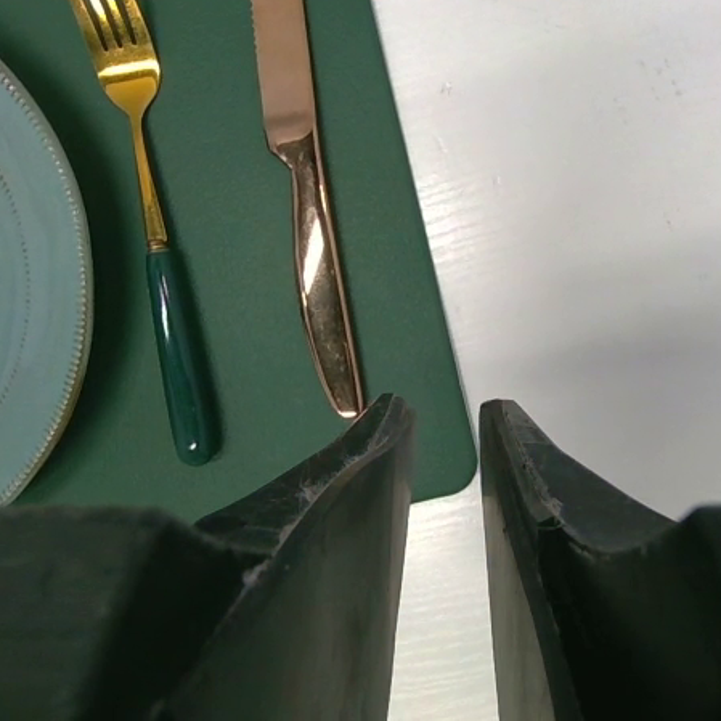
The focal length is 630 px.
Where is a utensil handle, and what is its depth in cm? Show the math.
Position in the image: (318, 270)
Edges: (295, 143), (344, 416)
Size in the image = √((344 − 295)² + (416 − 143)²) = 277 px
True size ≈ 10.1 cm
Distance = focal length × true size / size in the image = 630 × 10.1 / 277 = 23.0 cm
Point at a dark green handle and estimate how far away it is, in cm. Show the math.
Position in the image: (179, 339)
Edges: (165, 250), (199, 462)
Size in the image = √((199 − 165)² + (462 − 250)²) = 215 px
True size ≈ 8.0 cm
Distance = focal length × true size / size in the image = 630 × 8.0 / 215 = 23.4 cm
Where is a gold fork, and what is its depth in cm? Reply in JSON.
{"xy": [118, 39], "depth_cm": 22.6}
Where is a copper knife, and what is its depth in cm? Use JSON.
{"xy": [278, 7], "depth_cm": 22.3}
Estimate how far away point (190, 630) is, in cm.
3.5
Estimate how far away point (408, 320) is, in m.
0.235
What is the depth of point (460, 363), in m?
0.236
